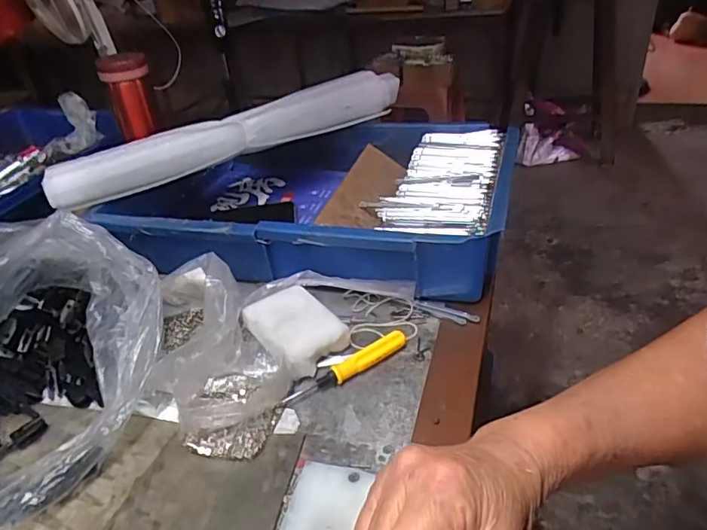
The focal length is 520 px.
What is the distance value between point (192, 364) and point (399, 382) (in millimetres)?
161

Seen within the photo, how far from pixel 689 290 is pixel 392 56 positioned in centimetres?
101.3

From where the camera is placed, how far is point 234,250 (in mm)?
495

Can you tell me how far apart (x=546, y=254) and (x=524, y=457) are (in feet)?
4.453

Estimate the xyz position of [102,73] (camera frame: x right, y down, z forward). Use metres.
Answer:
(-0.301, -0.230, 0.625)

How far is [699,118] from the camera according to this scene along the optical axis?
1.918 metres

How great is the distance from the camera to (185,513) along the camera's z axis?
333mm

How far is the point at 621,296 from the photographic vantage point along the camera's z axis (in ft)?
4.459

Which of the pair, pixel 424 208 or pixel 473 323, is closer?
pixel 473 323

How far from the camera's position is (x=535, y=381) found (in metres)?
1.183

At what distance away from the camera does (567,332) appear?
4.175ft

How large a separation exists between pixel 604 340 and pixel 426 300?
94.0 centimetres

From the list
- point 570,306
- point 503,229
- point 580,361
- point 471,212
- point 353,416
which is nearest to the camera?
point 353,416

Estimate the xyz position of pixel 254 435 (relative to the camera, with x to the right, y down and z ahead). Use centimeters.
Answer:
(-7.0, 12.1, 37.0)

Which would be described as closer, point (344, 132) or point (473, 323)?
point (473, 323)

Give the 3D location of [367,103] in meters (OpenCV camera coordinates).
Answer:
(0.017, -0.203, 0.653)

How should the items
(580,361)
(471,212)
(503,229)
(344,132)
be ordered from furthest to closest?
(580,361) > (344,132) > (471,212) > (503,229)

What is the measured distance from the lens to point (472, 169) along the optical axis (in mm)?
554

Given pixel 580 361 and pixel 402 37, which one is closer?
pixel 580 361

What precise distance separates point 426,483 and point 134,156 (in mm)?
474

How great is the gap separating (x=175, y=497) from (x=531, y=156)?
72.04 inches

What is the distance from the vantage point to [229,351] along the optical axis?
417 mm

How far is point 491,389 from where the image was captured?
1.168m
